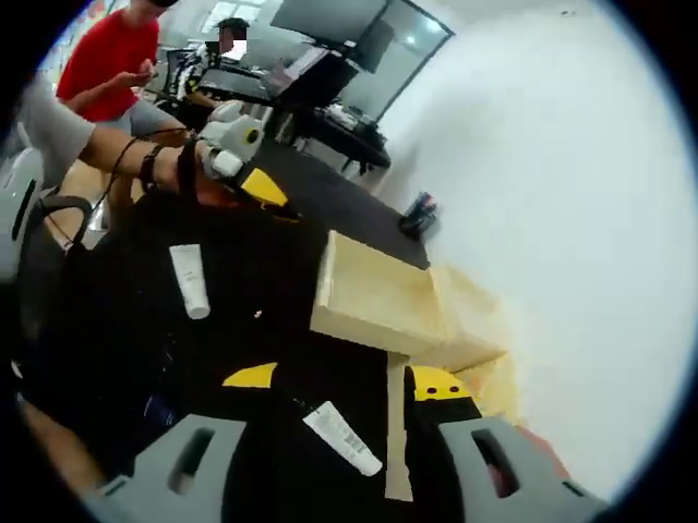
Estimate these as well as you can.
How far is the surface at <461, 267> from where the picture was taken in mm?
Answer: 561 mm
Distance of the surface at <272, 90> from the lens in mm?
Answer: 559 mm
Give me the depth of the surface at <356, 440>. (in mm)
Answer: 218 mm
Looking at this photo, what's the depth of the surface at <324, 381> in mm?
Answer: 272 mm
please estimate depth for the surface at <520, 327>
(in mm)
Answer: 342 mm
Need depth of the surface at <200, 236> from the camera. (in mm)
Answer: 293 mm
